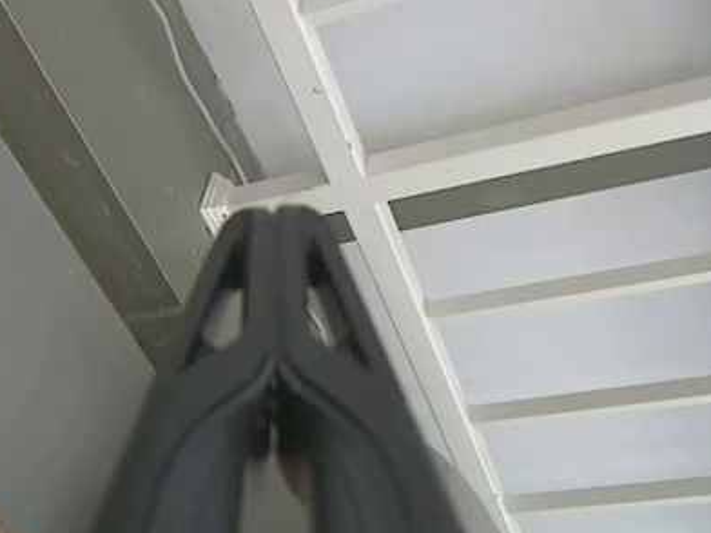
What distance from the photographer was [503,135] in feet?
2.953

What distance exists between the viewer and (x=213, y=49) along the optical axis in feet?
3.493

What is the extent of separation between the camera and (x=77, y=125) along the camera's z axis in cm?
74.8

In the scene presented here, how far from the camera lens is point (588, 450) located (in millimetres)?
1330

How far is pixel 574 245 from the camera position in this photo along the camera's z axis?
120.9 centimetres

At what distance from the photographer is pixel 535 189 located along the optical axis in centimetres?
113.9

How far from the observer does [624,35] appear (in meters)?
1.072

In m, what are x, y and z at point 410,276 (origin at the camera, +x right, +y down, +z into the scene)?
(0.060, 0.010, 1.019)

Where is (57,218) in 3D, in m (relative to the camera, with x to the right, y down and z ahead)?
(-0.279, -0.044, 0.809)

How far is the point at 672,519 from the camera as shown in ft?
4.453

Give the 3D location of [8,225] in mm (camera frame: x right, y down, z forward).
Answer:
(-302, -34, 745)

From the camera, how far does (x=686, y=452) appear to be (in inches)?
51.84
